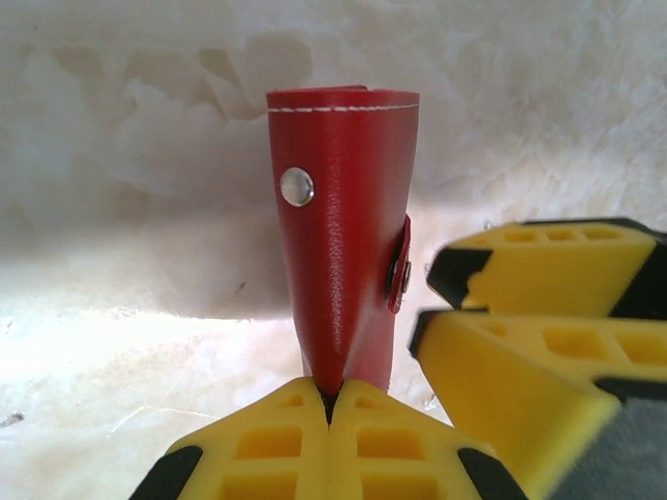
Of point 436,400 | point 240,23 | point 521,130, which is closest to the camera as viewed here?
point 240,23

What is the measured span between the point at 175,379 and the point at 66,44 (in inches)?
4.25

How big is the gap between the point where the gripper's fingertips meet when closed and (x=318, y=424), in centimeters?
2.4

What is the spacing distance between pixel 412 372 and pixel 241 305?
0.125 metres

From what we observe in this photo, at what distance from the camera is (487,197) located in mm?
229

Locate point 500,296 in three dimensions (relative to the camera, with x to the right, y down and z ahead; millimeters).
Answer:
(57, 14, 133)

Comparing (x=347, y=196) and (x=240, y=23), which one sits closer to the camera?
(x=347, y=196)

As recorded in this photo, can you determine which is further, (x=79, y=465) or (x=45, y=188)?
(x=79, y=465)

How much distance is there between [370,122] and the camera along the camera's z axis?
0.072 meters

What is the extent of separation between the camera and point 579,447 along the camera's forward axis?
7.1cm

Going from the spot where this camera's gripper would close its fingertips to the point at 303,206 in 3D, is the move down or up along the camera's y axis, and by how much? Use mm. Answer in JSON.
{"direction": "up", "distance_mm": 43}

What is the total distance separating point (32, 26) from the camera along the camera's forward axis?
0.096 m

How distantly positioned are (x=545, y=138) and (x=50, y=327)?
0.265 metres

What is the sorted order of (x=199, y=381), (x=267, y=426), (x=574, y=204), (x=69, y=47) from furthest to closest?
(x=574, y=204), (x=199, y=381), (x=69, y=47), (x=267, y=426)

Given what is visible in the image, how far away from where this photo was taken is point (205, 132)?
0.127m

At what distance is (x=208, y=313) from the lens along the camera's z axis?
0.147 metres

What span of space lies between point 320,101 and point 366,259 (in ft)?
0.104

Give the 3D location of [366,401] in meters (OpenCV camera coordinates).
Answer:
(0.008, 0.029, 0.081)

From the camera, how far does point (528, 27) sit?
0.676 ft

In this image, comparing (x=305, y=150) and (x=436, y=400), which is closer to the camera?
(x=305, y=150)

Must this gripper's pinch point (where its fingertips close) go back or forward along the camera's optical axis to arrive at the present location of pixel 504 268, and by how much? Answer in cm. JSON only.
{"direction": "forward", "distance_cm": 3.5}

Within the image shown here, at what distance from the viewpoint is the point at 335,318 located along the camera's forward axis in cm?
8.2

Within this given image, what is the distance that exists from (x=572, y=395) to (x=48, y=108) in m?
0.132

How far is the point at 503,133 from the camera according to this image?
220mm

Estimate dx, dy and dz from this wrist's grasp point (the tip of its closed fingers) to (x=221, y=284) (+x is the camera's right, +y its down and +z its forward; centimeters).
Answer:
(-3.8, -2.3, 5.2)

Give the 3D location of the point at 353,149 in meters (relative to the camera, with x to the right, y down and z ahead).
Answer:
(0.005, -0.018, 0.072)
